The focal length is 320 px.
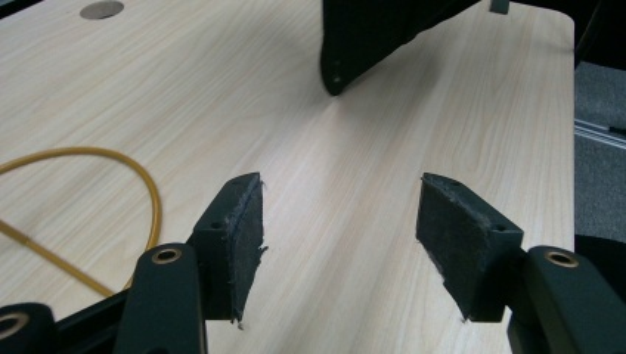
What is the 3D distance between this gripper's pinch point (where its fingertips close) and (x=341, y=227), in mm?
101

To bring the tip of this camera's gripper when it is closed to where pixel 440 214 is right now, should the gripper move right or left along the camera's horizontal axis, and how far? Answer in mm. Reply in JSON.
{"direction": "right", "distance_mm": 26}

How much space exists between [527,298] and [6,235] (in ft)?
0.911

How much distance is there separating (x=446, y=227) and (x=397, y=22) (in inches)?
7.45

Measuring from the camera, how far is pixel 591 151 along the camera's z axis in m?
1.174

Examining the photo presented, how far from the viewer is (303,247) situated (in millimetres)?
202

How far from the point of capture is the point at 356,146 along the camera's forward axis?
0.834ft

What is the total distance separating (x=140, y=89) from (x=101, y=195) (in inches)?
4.65

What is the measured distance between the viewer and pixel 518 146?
0.256 metres

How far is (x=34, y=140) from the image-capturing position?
0.254 metres

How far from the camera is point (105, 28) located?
14.15 inches

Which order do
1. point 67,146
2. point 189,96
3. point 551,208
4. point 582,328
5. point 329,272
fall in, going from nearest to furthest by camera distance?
point 582,328, point 329,272, point 551,208, point 67,146, point 189,96

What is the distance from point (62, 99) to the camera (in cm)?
28.4

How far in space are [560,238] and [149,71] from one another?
0.366 m

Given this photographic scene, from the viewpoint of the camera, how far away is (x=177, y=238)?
0.673ft

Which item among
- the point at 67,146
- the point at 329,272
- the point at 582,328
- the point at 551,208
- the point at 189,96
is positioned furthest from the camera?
the point at 189,96

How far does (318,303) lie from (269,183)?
9.0cm

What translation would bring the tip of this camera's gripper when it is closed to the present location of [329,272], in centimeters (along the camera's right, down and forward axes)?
(0.1, 5.0, 7.9)

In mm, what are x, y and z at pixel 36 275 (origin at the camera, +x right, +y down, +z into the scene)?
(-165, 58, 190)

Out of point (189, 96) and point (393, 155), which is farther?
point (189, 96)

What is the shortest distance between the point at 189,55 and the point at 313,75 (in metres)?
0.132

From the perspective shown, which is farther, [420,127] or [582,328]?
[420,127]

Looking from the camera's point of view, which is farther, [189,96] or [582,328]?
[189,96]

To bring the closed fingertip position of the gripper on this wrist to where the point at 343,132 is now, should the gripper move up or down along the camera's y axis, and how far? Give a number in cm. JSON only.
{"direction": "up", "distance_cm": 4.5}

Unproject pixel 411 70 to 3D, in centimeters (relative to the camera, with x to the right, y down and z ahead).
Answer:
(9.7, -10.6, 31.6)

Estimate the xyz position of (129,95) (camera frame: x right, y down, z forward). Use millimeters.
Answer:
(-167, -75, 289)

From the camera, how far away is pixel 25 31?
354mm
